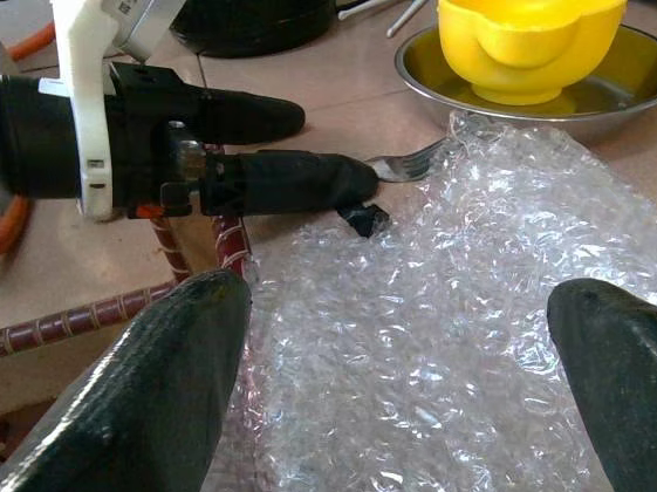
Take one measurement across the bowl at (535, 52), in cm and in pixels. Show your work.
True size ≈ 9.0 cm
Endpoints: (443, 52), (606, 52)
Apparent size = 606 − 443 = 163 px
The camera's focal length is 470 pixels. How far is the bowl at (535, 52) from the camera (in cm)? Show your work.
Depth = focal length × true size ÷ apparent size = 470 × 9.0 ÷ 163 = 26.0 cm
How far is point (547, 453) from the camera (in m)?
0.110
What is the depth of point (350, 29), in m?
0.439
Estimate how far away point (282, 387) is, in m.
0.144
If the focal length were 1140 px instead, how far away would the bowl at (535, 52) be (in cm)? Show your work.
Depth = focal length × true size ÷ apparent size = 1140 × 9.0 ÷ 163 = 62.9 cm
